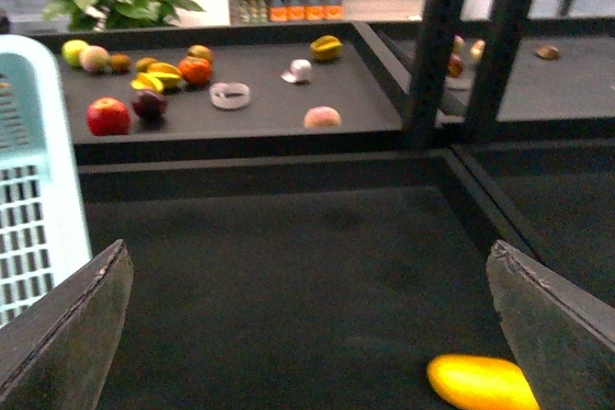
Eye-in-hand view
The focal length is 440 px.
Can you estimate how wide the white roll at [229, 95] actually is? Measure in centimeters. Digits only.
10.5
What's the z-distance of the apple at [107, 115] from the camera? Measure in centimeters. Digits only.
98.3
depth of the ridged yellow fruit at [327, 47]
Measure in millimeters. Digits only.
1335
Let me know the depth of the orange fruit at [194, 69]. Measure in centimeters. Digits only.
121.3
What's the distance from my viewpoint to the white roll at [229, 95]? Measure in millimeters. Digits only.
1148
